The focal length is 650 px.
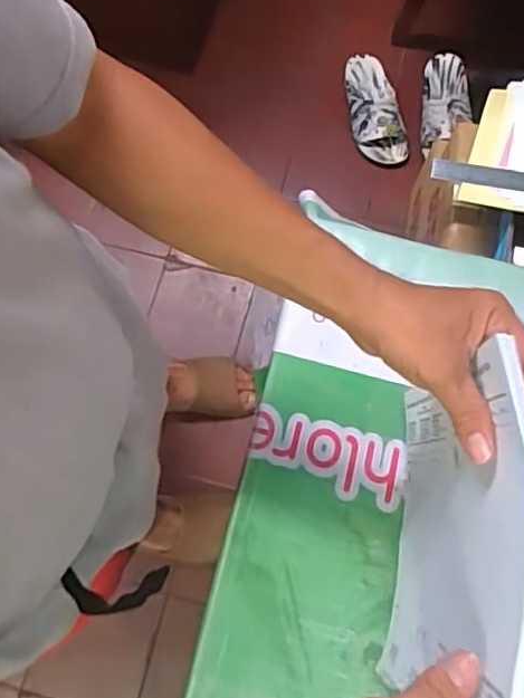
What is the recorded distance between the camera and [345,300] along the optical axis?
40.5 centimetres

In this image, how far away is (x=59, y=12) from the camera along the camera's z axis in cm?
30.7

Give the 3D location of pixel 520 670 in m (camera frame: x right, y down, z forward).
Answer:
(0.121, 0.142, 0.338)

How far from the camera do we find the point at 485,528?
398mm

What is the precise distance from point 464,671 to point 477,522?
0.250 ft

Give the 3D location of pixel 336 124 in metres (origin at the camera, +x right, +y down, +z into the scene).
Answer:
(0.180, -0.547, 1.465)

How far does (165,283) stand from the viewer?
145.1 centimetres

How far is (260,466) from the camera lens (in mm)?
632

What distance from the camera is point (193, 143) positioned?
1.261ft

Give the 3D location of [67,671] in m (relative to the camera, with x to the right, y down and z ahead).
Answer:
(-0.329, 0.523, 1.278)

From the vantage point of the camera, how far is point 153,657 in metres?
1.29

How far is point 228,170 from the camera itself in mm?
390

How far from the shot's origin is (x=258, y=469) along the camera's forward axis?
0.63 metres

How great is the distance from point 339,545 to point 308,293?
293mm
